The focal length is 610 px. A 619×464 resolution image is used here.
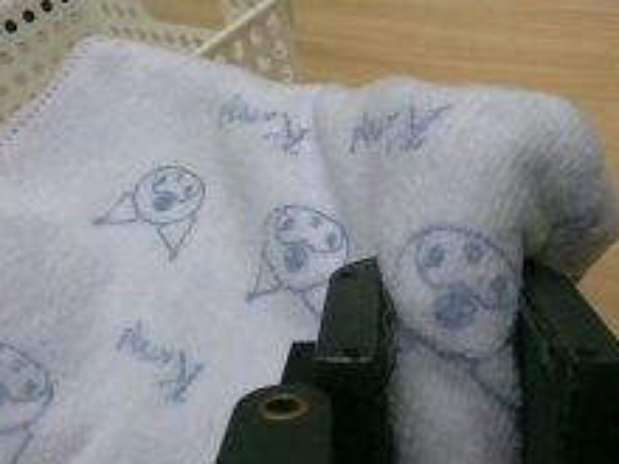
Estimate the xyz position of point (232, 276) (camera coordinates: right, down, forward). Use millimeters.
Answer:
(-15, 9, 123)

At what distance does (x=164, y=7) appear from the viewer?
0.485 metres

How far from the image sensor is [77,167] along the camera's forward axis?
164mm

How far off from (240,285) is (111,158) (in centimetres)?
6.4

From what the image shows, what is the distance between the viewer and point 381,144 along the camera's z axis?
103mm

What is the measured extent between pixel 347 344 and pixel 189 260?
0.063 m

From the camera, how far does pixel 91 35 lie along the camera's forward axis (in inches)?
18.99

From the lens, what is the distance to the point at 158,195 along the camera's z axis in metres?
0.151

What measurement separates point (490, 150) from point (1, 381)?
9.0 centimetres

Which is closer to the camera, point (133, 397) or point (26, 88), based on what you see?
point (133, 397)

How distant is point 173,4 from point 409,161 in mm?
436

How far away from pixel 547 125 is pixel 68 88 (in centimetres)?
13.9

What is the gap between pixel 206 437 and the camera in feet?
0.317

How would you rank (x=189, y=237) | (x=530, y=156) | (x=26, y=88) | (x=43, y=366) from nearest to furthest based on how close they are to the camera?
(x=530, y=156)
(x=43, y=366)
(x=189, y=237)
(x=26, y=88)

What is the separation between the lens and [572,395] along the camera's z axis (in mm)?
67

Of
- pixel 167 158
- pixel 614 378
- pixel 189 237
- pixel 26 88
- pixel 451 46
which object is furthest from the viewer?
pixel 26 88

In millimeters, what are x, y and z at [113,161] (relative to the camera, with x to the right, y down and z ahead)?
(-49, -18, 164)

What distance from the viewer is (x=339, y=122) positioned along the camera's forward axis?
0.128 meters

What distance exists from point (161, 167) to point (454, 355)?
0.325ft

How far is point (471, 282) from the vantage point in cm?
8.4

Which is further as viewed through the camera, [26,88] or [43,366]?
[26,88]

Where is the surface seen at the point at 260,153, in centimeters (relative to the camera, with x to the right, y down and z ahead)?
(-1.1, -1.8, 14.4)
